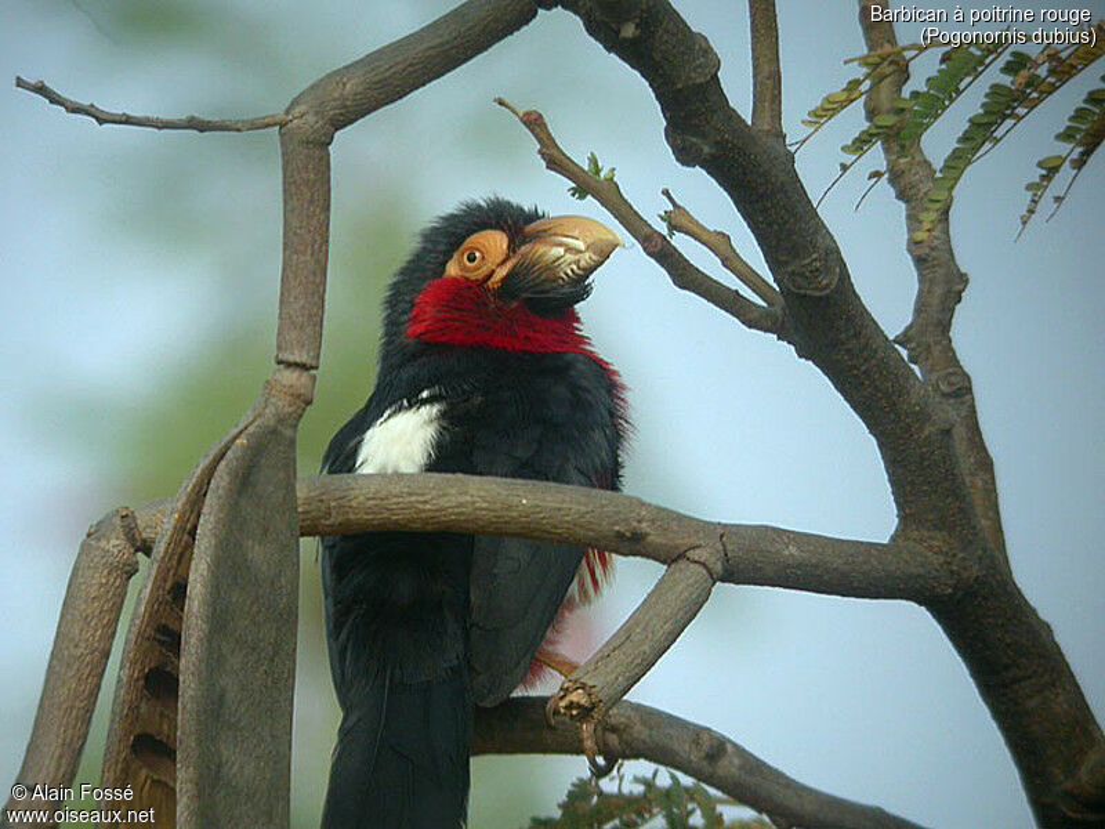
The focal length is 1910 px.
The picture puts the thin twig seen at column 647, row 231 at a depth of 61.0 cm.
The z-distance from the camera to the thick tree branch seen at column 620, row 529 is 51.9 cm.
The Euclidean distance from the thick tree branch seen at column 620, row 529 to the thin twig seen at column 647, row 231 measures 12.8 cm.
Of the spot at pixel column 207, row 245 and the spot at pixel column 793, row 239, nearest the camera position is the spot at pixel column 793, row 239.
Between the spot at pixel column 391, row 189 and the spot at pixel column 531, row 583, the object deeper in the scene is the spot at pixel column 391, row 189.
